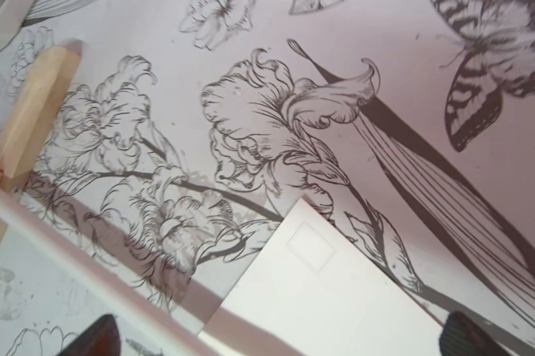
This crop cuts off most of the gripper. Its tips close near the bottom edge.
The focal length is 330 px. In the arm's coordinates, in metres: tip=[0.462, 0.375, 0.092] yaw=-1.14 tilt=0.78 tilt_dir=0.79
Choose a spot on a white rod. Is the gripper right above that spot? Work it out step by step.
White rod: at (75, 261)
Spot straight below the gripper: (332, 294)
Offset right in the picture ≈ -0.147 m
Offset up in the picture ≈ 0.011 m
Picture right, in the arm's axes = (cos(yaw), sin(yaw)) = (cos(-1.14), sin(-1.14)) = (0.418, -0.909)
Picture up, in the arm's axes = (-sin(yaw), cos(yaw)) = (0.909, 0.418)
Move = offset right × picture right + offset up × picture up = -0.147 × (0.418, -0.909) + 0.011 × (0.909, 0.418) = (-0.051, 0.138) m
Goal = tip + move = (0.462, 0.375) + (-0.051, 0.138) = (0.411, 0.513) m
Distance to move = √((-0.051)² + 0.138²) = 0.147 m
Lined up (within 0.02 m)? 0.147 ≥ 0.02, so no
